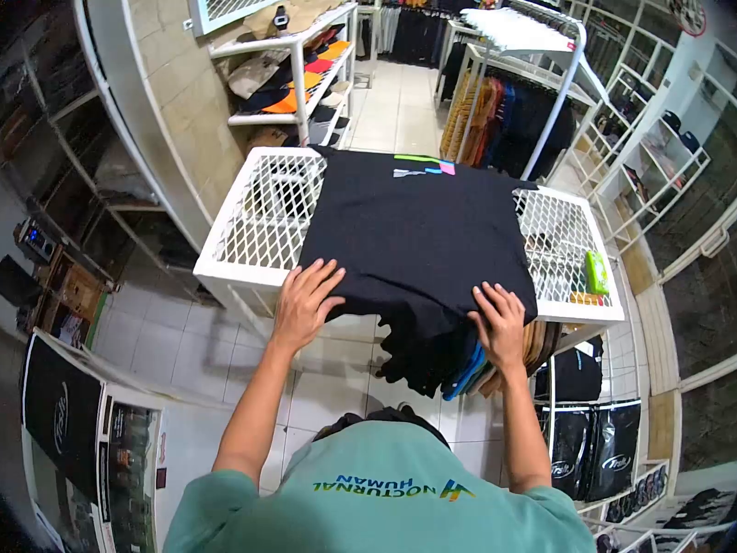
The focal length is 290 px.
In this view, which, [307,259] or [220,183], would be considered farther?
[220,183]

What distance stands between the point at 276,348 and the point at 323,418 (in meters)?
1.048

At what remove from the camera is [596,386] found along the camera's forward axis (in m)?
0.868

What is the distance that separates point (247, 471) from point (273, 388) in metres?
0.147

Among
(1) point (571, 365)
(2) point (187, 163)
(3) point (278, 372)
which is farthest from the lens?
(1) point (571, 365)

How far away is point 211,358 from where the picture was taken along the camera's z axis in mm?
1419

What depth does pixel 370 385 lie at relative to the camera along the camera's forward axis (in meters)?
1.403

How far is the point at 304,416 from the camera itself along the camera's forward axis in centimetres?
129.5

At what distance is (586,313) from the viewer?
1.599ft

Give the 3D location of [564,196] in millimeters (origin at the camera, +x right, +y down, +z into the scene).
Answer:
(579, -236, 667)

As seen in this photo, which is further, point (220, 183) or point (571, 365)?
point (571, 365)

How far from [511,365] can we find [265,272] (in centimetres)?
47.5

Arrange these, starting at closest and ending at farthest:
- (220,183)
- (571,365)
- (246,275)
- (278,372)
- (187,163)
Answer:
(278,372) → (246,275) → (187,163) → (220,183) → (571,365)

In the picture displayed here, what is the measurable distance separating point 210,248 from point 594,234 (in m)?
0.964

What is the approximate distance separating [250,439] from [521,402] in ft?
1.455

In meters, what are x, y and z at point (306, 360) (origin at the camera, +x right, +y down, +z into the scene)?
(-0.329, 0.444, 1.426)

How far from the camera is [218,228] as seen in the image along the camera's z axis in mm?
544

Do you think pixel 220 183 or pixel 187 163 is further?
pixel 220 183

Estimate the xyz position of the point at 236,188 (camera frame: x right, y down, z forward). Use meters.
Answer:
(-0.314, -0.206, 0.599)

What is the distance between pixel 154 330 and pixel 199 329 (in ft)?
1.063

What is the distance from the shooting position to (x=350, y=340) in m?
1.481

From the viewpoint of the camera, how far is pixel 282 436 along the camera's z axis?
4.071 ft

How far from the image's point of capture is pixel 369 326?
1528 millimetres
